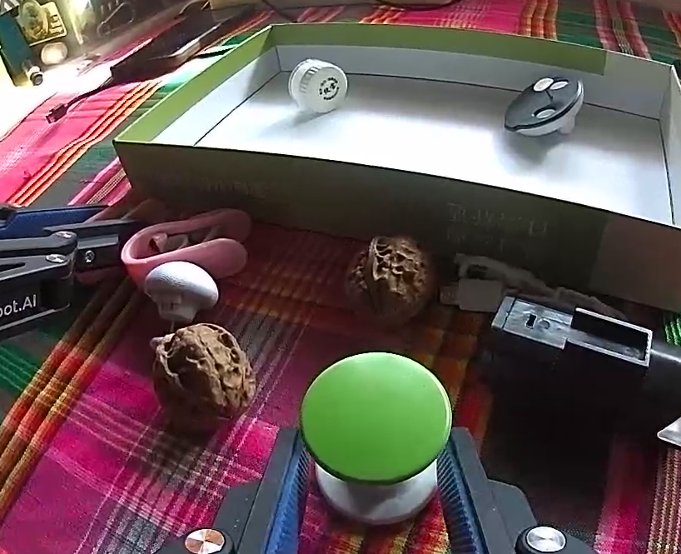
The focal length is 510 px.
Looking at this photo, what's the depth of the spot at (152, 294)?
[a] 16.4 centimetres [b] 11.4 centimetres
a

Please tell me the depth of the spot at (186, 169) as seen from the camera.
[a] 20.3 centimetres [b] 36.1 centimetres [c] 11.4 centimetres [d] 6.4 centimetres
a

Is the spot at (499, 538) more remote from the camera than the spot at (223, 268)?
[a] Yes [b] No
b

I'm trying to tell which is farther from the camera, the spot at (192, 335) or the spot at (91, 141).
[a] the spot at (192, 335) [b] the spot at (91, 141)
b

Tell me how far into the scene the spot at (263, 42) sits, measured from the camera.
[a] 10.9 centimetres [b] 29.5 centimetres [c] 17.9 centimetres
b

